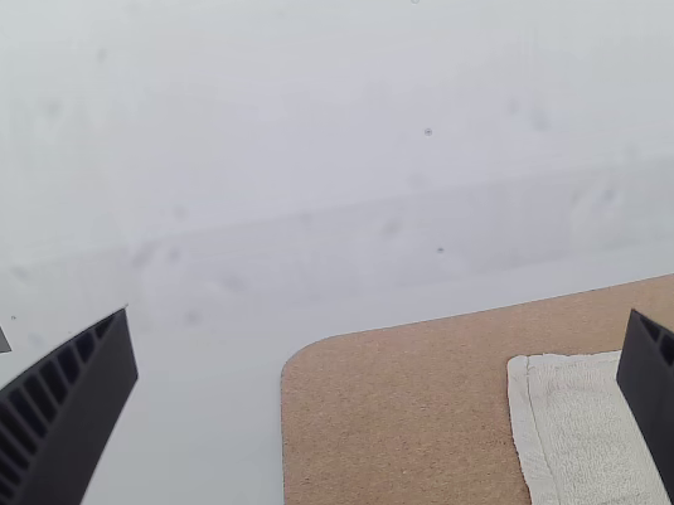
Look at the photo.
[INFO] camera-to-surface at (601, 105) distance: 70.7 cm
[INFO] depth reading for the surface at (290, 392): 42.0 cm
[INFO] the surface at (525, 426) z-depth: 36.1 cm
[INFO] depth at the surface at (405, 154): 72.6 cm
